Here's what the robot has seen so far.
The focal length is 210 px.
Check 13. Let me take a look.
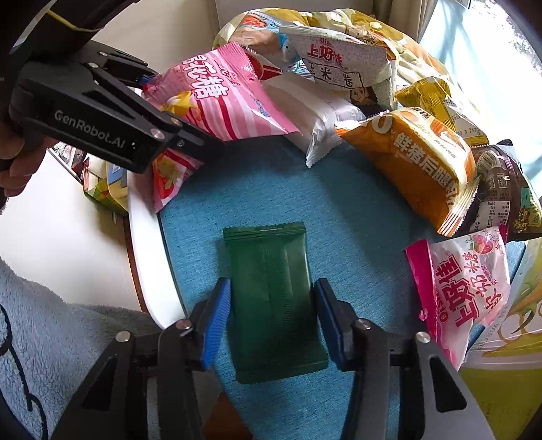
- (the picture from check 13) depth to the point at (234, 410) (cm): 9.3
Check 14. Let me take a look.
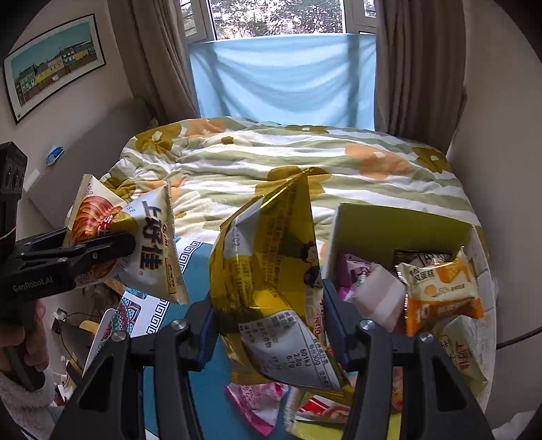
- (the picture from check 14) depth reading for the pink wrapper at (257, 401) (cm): 17.9
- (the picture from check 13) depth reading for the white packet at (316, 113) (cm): 15.4
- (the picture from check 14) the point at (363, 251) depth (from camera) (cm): 30.7
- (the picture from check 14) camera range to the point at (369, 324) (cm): 7.1
